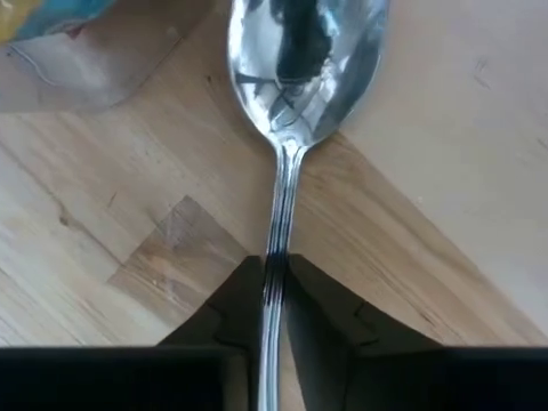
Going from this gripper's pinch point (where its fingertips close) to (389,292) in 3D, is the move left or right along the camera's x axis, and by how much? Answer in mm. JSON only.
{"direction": "right", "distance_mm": 34}

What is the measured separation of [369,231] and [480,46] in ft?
0.19

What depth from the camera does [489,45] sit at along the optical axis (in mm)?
103

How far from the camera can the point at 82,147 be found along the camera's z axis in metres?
0.11

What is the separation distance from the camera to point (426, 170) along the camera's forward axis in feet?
0.35

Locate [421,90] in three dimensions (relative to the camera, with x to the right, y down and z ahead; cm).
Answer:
(4.0, -3.2, 10.5)

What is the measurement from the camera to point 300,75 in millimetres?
99

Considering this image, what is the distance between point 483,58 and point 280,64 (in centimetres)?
5.5

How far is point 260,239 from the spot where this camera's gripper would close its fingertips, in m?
0.01

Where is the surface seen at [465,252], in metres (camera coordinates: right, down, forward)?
(0.055, 0.014, 0.111)

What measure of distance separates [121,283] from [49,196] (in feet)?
0.12

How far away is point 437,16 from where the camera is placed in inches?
4.05

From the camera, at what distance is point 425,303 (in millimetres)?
113

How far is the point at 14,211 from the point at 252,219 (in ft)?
0.26

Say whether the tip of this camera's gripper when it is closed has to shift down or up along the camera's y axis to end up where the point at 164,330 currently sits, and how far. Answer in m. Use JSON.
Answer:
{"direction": "down", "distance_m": 0.020}

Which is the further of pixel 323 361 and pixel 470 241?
pixel 470 241

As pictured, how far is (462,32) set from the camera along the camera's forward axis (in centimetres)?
10.3

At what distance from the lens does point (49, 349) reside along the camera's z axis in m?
0.03

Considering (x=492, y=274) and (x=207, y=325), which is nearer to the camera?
(x=207, y=325)

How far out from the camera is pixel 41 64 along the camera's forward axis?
0.351 feet

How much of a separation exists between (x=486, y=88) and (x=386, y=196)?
0.04 metres

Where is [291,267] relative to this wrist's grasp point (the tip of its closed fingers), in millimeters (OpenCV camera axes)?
(4, -4, -14)

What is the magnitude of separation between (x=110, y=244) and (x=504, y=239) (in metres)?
0.12

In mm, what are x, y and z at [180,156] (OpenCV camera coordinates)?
(-28, -15, 110)
